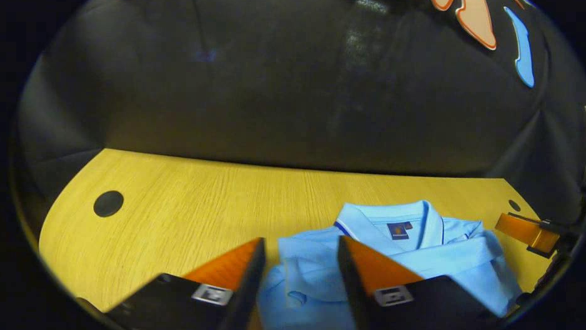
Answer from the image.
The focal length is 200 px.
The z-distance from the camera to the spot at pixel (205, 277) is 79 millimetres.
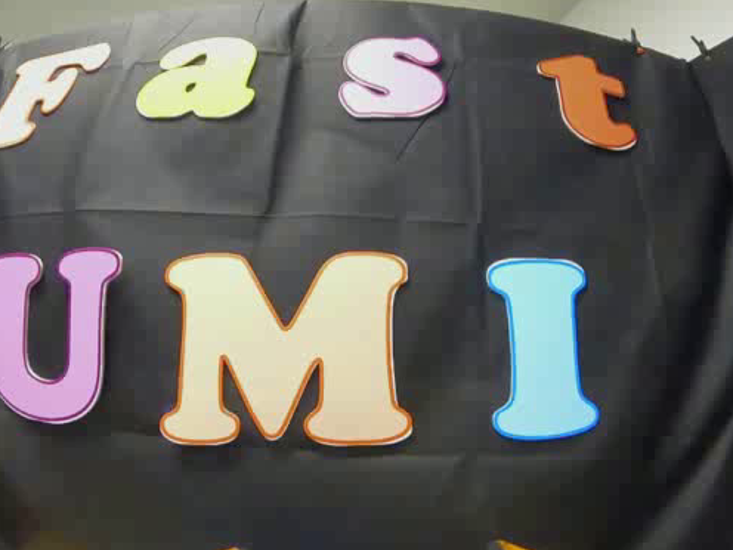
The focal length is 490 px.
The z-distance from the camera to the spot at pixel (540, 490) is 597 millimetres.
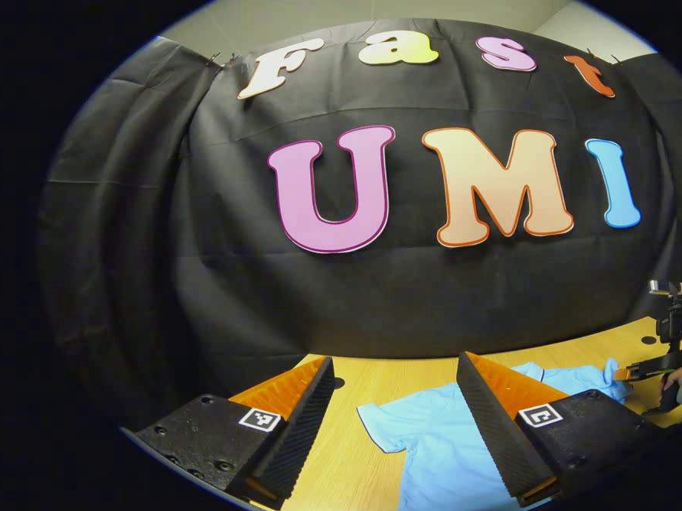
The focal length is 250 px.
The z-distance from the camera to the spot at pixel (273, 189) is 570 millimetres.
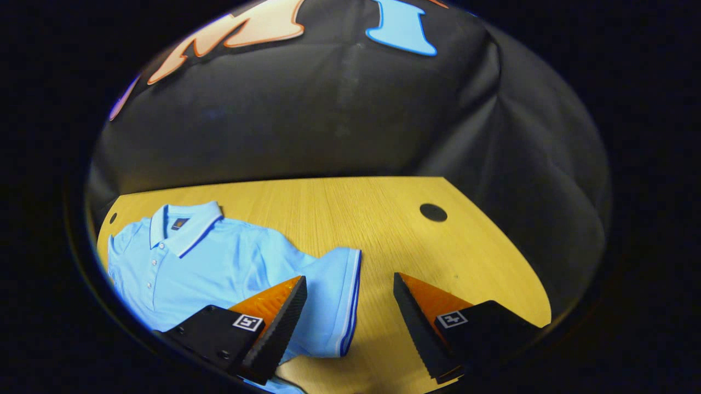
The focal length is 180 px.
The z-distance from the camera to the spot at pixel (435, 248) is 226 millimetres.
